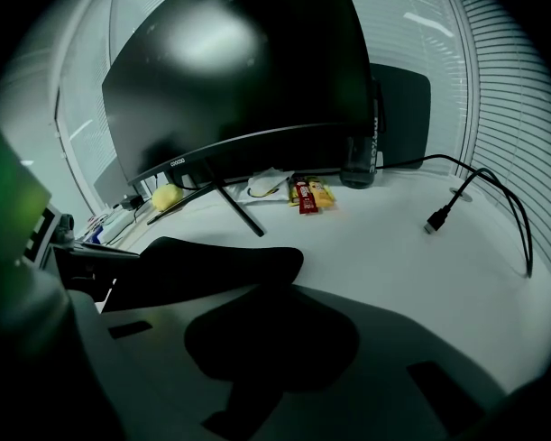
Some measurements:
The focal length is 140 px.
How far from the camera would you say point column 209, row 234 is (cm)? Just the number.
20.3

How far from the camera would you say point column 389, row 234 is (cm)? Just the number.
14.1

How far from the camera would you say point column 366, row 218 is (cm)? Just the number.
16.9

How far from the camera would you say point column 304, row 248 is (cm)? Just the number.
15.3

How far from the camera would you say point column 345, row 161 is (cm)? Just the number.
23.2

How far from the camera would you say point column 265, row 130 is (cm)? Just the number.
14.9

